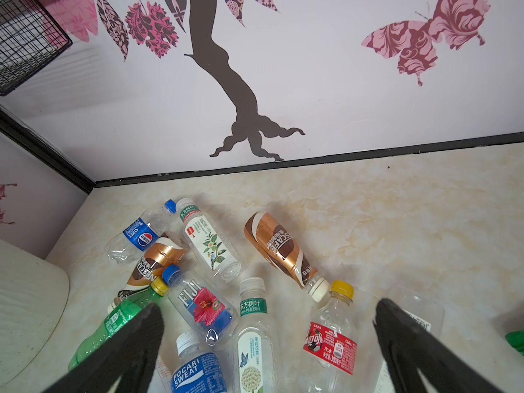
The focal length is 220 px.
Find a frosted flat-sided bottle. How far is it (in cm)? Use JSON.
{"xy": [212, 247], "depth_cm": 37.9}
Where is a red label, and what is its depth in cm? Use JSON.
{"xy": [332, 347], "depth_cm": 25.9}
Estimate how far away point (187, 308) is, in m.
0.34
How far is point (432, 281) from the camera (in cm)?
32.0
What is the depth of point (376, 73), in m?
0.41
